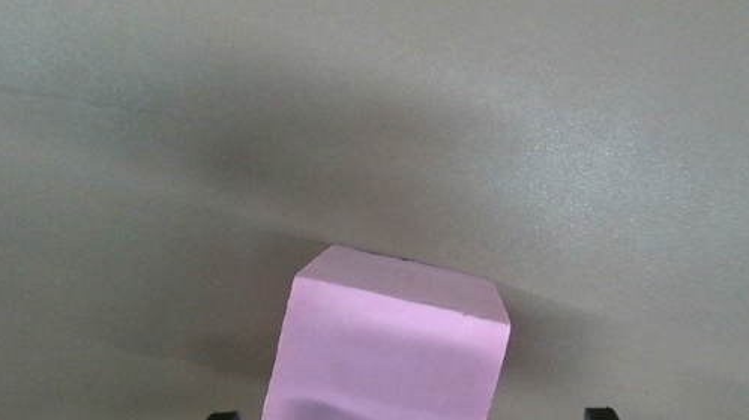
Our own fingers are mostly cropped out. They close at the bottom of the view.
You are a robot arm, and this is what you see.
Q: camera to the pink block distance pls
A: The z-distance from the camera to the pink block is 16.5 cm.
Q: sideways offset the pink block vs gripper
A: The lateral move that lines the hand up with the pink block is 0.7 cm to the left.
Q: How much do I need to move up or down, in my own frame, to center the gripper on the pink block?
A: Relative to where the jaws point in the wrist view, the pink block is 1.9 cm up.
